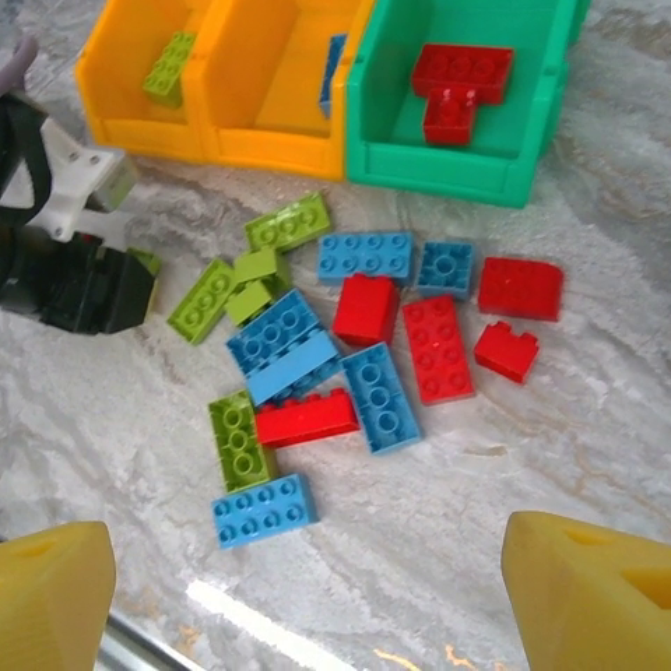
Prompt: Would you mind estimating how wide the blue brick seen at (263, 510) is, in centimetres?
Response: about 3.1 centimetres

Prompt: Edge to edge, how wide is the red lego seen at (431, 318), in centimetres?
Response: about 3.1 centimetres

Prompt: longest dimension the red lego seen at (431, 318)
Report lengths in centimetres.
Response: about 6.4 centimetres

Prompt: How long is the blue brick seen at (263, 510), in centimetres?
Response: about 6.7 centimetres

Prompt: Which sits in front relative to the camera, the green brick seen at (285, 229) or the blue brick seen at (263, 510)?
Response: the blue brick

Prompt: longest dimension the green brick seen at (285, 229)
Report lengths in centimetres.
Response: about 6.3 centimetres

